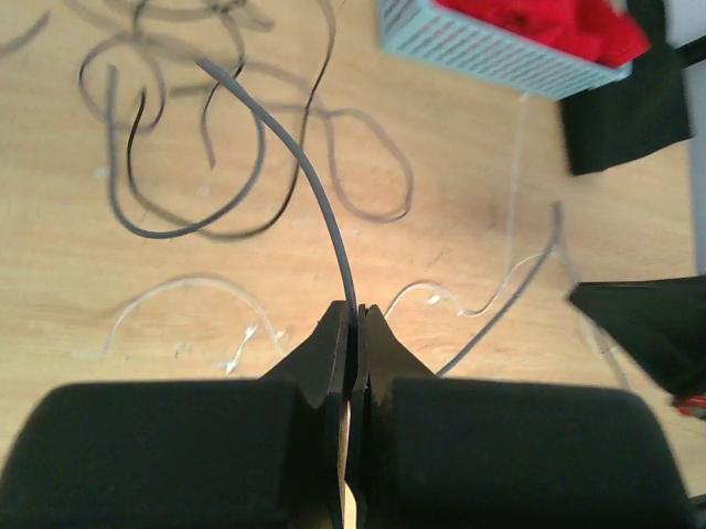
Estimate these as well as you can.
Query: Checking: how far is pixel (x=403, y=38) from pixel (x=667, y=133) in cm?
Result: 50.0 cm
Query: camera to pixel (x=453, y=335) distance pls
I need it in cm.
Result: 43.0 cm
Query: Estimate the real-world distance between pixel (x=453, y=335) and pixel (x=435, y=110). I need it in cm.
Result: 23.2 cm
